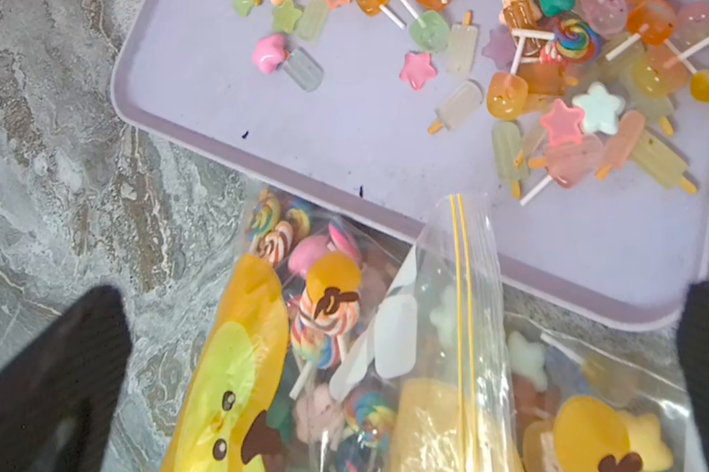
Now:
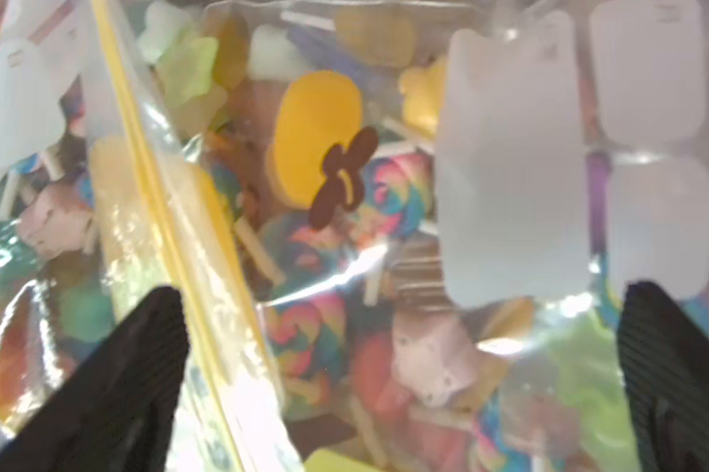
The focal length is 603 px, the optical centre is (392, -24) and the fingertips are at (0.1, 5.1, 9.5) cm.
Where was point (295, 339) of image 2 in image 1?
out of view
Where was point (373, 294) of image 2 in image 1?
out of view
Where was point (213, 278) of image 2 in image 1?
out of view
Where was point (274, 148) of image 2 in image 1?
[553, 437]
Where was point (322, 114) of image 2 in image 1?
[600, 430]
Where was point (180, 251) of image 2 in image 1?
out of view
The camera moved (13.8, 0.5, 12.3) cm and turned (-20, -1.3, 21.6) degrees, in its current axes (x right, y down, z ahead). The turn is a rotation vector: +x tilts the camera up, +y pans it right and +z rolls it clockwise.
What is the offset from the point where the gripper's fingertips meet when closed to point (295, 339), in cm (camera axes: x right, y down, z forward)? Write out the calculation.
Match in image 1: out of view, so can't triangulate
Depth: about 14.9 cm
Right of the camera: about -2.4 cm
Down from the camera: about 8.4 cm
Offset = (right, down, depth) - fingertips = (-2.4, 8.4, 14.9) - (0.1, 5.1, 9.5) = (-2.5, 3.3, 5.4) cm
Is that point where the fingertips would close? no
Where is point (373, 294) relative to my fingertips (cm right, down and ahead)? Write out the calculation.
Match in image 1: out of view, so can't triangulate
Depth: about 16.0 cm
Right of the camera: about -0.5 cm
Down from the camera: about 7.9 cm
Offset = (right, down, depth) - fingertips = (-0.5, 7.9, 16.0) - (0.1, 5.1, 9.5) = (-0.6, 2.8, 6.5) cm
Is that point where the fingertips would close? no
